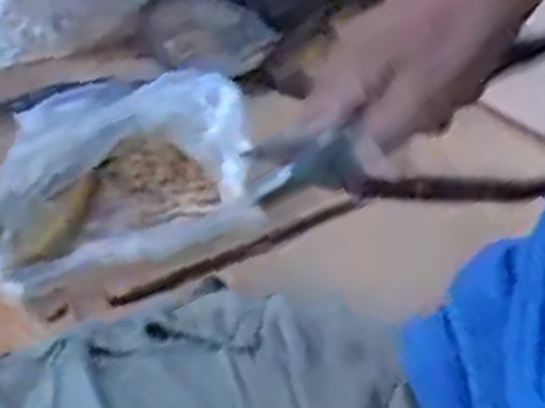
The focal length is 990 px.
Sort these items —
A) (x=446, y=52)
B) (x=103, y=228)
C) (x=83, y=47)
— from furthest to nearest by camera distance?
(x=83, y=47) > (x=103, y=228) > (x=446, y=52)

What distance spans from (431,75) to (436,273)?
0.13 m

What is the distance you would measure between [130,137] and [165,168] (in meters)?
0.03

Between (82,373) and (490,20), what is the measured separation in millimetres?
240

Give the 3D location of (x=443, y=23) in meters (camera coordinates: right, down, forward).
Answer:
(0.078, -0.084, 0.470)

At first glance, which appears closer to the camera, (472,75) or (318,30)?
(472,75)

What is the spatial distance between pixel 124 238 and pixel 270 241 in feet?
0.28

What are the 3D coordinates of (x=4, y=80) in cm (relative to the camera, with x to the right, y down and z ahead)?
(-19.1, -8.7, 68.6)

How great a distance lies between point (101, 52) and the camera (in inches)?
27.96

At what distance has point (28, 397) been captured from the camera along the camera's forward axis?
0.38 meters

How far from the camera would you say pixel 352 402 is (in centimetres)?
36.4

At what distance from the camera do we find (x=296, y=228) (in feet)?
1.96

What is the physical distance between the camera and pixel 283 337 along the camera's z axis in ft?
1.30

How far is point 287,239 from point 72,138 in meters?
0.14

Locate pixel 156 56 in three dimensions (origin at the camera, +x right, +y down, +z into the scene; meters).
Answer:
(-0.085, -0.109, 0.723)

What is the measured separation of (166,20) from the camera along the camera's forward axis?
0.73 m

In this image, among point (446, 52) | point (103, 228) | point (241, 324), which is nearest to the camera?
point (241, 324)

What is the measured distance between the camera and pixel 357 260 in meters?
0.57

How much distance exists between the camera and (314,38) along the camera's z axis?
2.428 feet

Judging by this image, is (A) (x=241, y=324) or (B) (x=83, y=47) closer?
(A) (x=241, y=324)

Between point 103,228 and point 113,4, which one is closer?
point 103,228

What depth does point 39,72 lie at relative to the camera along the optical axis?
69.5cm
